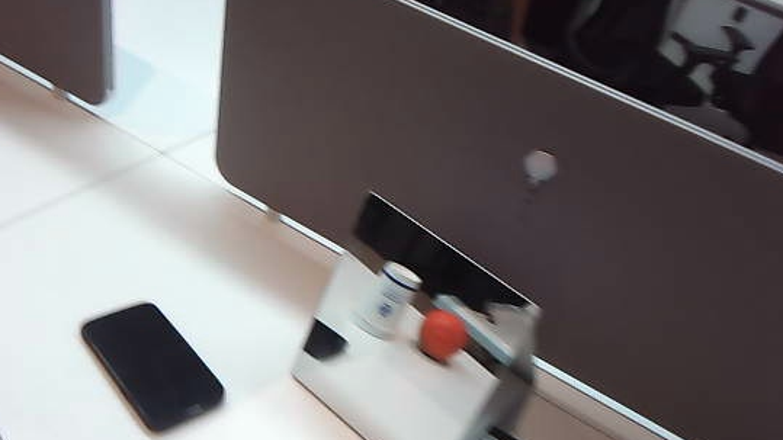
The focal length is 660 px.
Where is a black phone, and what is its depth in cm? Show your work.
Pixel: (164, 379)
Endpoints: (119, 387), (183, 340)
Span in pixels = √((183 − 119)² + (387 − 340)²) = 79 px
Physical span ≈ 8.0 cm
Distance = focal length × physical span / span in pixels = 660 × 8.0 / 79 = 66.8 cm
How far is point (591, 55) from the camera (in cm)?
307.0
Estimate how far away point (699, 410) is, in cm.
73.6
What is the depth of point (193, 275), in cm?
79.3
